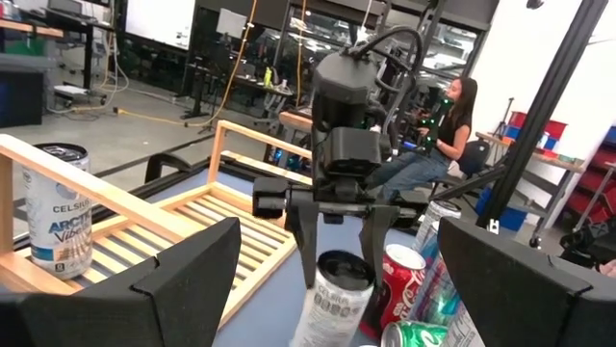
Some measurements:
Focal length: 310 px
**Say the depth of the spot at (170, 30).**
3.13 metres

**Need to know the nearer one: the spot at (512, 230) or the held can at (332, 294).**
The held can at (332, 294)

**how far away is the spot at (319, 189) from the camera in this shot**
0.32 metres

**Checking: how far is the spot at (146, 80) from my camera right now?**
3.80 metres

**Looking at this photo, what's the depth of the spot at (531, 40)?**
3.21 metres

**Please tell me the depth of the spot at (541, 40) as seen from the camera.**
3.18 metres

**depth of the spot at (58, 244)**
0.34 metres

